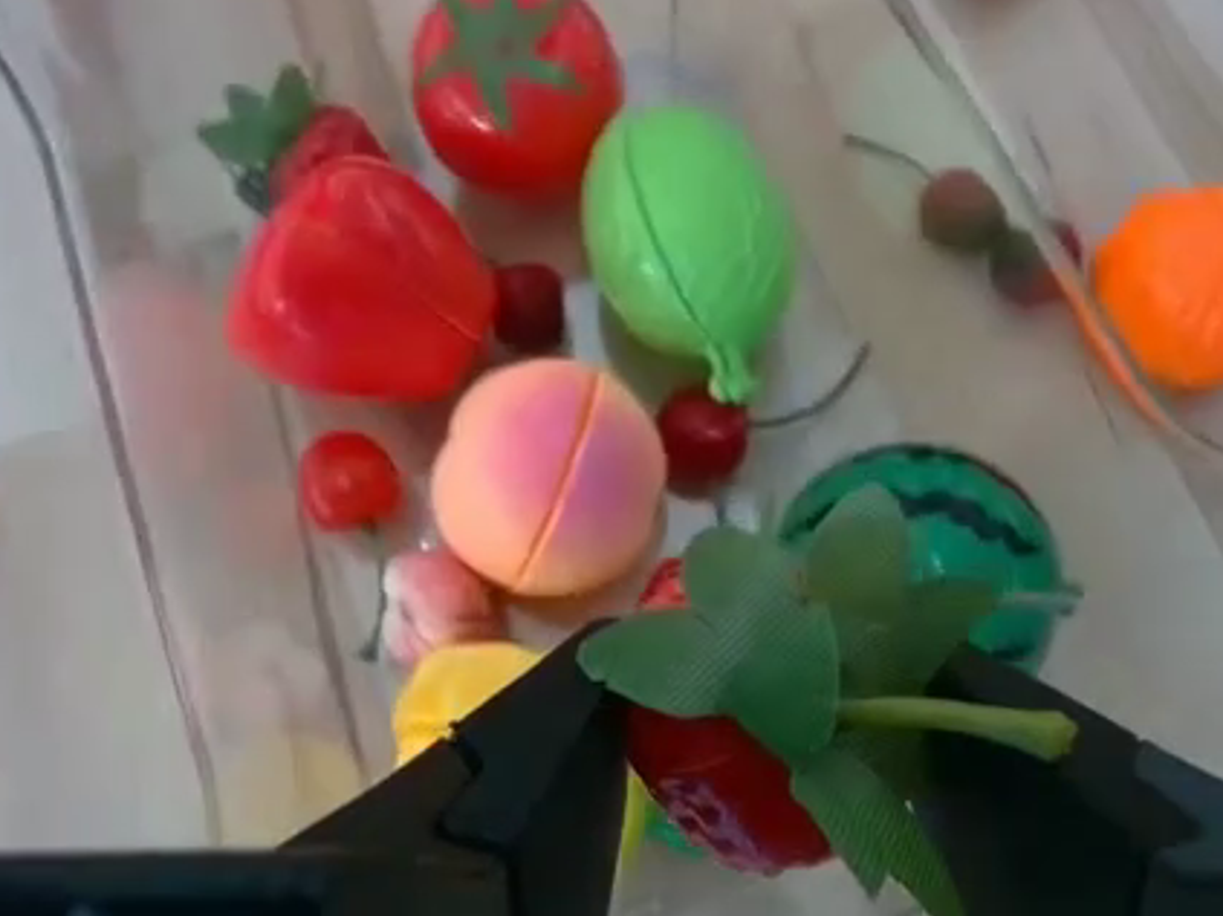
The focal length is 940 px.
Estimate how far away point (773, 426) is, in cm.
24.7
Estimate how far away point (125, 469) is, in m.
0.245
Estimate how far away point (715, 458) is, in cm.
22.2
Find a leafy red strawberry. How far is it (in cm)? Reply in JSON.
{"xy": [741, 764], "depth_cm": 8.9}
